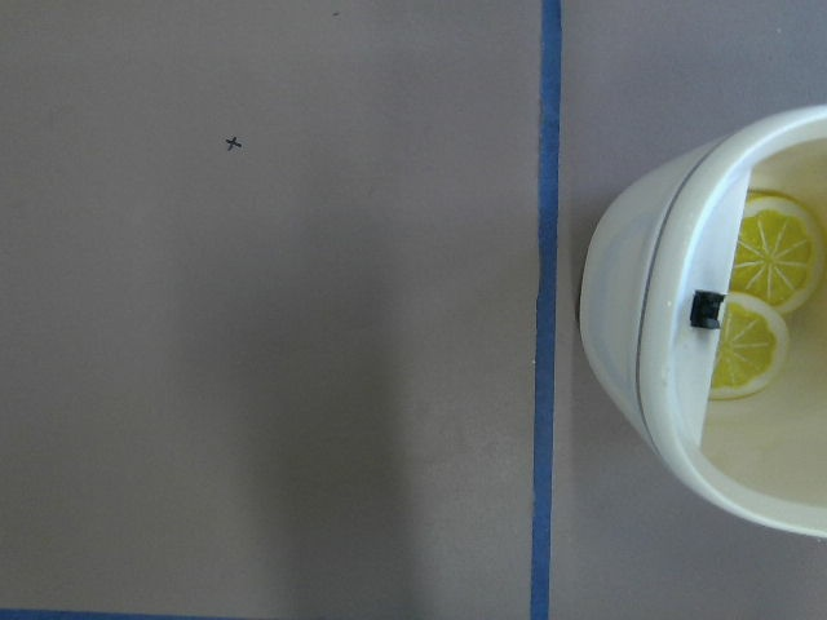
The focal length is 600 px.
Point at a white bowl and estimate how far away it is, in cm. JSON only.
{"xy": [648, 251], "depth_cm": 19.3}
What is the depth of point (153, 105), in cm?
31.9
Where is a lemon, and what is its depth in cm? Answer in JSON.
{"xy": [751, 355], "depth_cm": 30.9}
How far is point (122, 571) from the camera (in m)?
0.353
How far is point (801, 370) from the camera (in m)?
0.309
